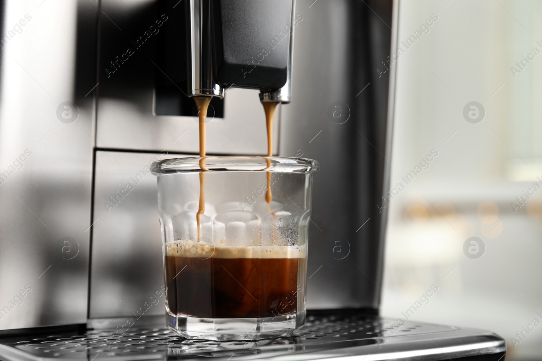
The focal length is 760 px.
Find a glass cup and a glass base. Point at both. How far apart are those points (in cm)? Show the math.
Glass cup: pixel (235, 245), depth ≈ 35.5 cm
Glass base: pixel (235, 327), depth ≈ 35.1 cm
Gap in the image plane ≈ 3.7 cm
Depth gap = 35.5 − 35.1 = 0.4 cm
Distance = √(gap in the image plane² + depth gap²) = √(3.7² + 0.4²) = 3.7 cm
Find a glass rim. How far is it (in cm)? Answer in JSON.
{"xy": [233, 165], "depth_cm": 35.7}
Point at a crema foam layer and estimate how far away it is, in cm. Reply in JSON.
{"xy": [232, 251], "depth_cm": 35.3}
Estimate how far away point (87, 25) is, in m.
0.40
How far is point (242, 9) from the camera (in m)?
0.37
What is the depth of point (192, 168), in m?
0.36
